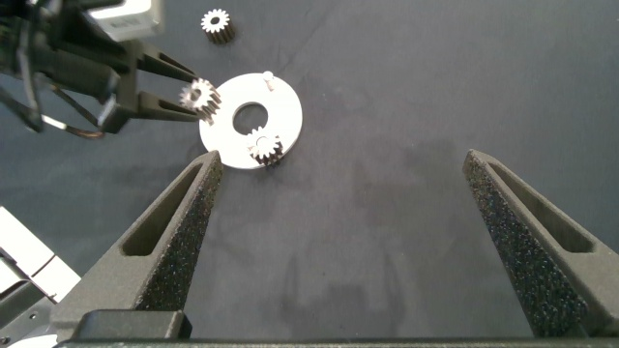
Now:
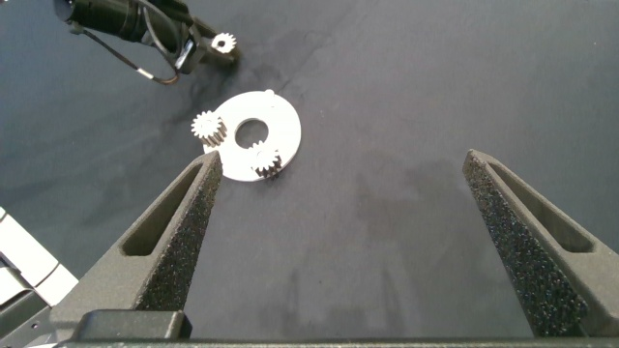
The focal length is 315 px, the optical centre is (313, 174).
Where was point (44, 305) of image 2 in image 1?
[42, 296]
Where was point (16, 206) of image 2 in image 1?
[10, 197]
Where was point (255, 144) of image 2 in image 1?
[255, 130]
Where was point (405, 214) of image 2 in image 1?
[412, 203]
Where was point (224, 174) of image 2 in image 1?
[223, 164]
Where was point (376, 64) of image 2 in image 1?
[382, 43]
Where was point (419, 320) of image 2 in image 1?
[425, 313]
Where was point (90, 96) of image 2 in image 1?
hidden
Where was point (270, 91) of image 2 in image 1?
[269, 73]
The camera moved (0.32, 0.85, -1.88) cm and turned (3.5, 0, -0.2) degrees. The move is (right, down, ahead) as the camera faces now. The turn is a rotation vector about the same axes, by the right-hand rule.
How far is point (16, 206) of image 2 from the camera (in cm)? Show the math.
Match in image 1: (10, 197)
Lens distortion: small
Corrected for the turn = (10, 197) rotated by (-3.5, 0, 0.2) degrees = (8, 215)
Parallax in y = 215 - 206 = 9 px, too small to triangulate
Depth ≈ 44.5 cm
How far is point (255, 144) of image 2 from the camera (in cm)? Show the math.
Match in image 1: (255, 130)
Lens distortion: small
Corrected for the turn = (255, 130) rotated by (-3.5, 0, 0.2) degrees = (256, 149)
Parallax in y = 149 - 144 = 5 px, too small to triangulate
Depth ≈ 42.5 cm
